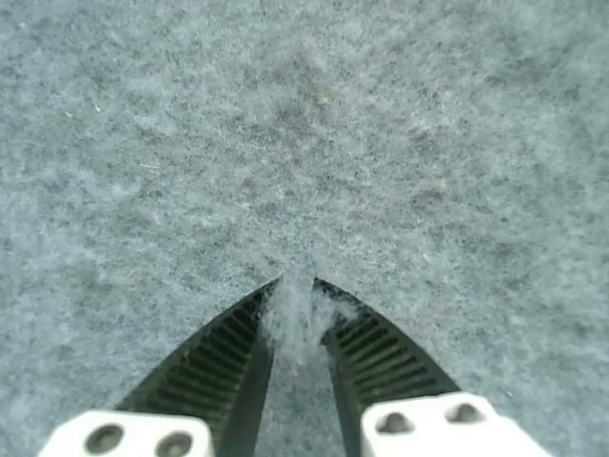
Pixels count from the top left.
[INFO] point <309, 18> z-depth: 140 mm.
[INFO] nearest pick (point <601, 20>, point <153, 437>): Point <153, 437>.
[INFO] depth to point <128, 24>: 142 mm.
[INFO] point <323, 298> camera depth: 122 mm.
